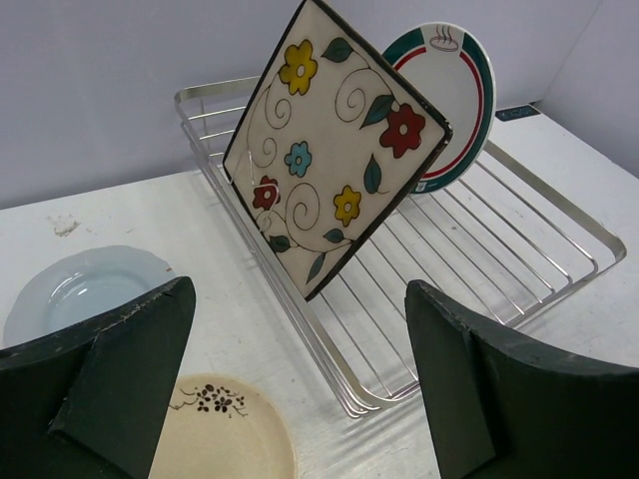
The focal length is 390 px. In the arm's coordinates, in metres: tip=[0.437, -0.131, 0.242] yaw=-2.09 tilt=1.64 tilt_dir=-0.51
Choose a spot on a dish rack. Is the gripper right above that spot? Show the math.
Dish rack: pixel (495, 239)
Going straight down, the gripper lands at: (270, 452)
Offset right in the image ≈ 0.274 m
Offset up in the image ≈ 0.267 m
Image right, in the arm's axes = (cos(yaw), sin(yaw)) = (cos(-2.09), sin(-2.09)) = (-0.496, -0.868)
Image up, in the arm's axes = (-sin(yaw), cos(yaw)) = (0.868, -0.496)
Move = offset right * image right + offset up * image up = 0.274 * (-0.496, -0.868) + 0.267 * (0.868, -0.496) = (0.096, -0.370) m
Target = tip + move = (0.437, -0.131) + (0.096, -0.370) = (0.533, -0.501) m
Distance to move = sqrt(0.096^2 + (-0.370)^2) = 0.382 m
Lined up (within 0.02 m)? 0.382 >= 0.02, so no
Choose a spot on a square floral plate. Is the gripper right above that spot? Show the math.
Square floral plate: pixel (335, 137)
Going straight down, the gripper lands at: (270, 452)
Offset right in the image ≈ 0.034 m
Offset up in the image ≈ 0.217 m
Image right, in the arm's axes = (cos(yaw), sin(yaw)) = (cos(-2.09), sin(-2.09)) = (-0.496, -0.868)
Image up, in the arm's axes = (-sin(yaw), cos(yaw)) = (0.868, -0.496)
Move = offset right * image right + offset up * image up = 0.034 * (-0.496, -0.868) + 0.217 * (0.868, -0.496) = (0.171, -0.137) m
Target = tip + move = (0.437, -0.131) + (0.171, -0.137) = (0.608, -0.268) m
Distance to move = sqrt(0.171^2 + (-0.137)^2) = 0.219 m
Lined up (within 0.02 m)? 0.219 >= 0.02, so no
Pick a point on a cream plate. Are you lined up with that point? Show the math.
Cream plate: pixel (444, 62)
Going straight down, the gripper lands at: (270, 452)
Offset right in the image ≈ 0.163 m
Offset up in the image ≈ 0.375 m
Image right, in the arm's axes = (cos(yaw), sin(yaw)) = (cos(-2.09), sin(-2.09)) = (-0.496, -0.868)
Image up, in the arm's axes = (-sin(yaw), cos(yaw)) = (0.868, -0.496)
Move = offset right * image right + offset up * image up = 0.163 * (-0.496, -0.868) + 0.375 * (0.868, -0.496) = (0.245, -0.327) m
Target = tip + move = (0.437, -0.131) + (0.245, -0.327) = (0.682, -0.458) m
Distance to move = sqrt(0.245^2 + (-0.327)^2) = 0.409 m
Lined up (within 0.02 m)? 0.409 >= 0.02, so no
